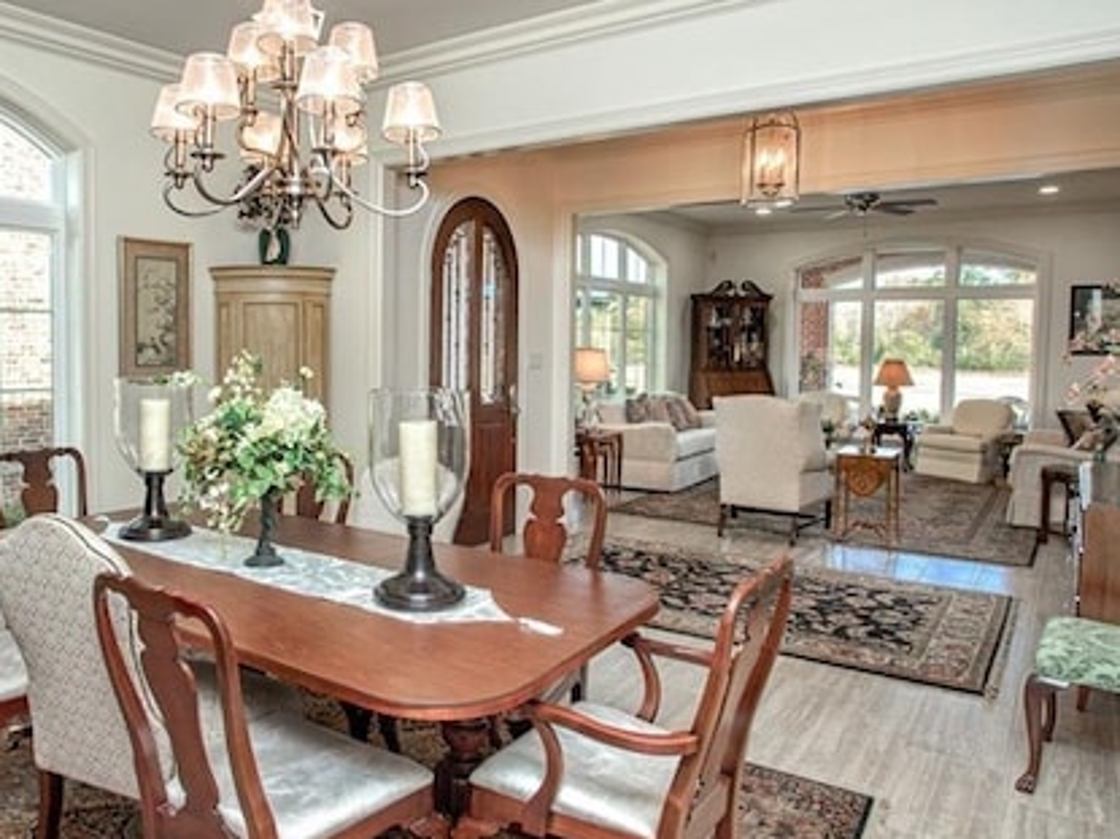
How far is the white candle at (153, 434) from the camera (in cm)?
298.6
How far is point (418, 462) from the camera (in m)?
2.195
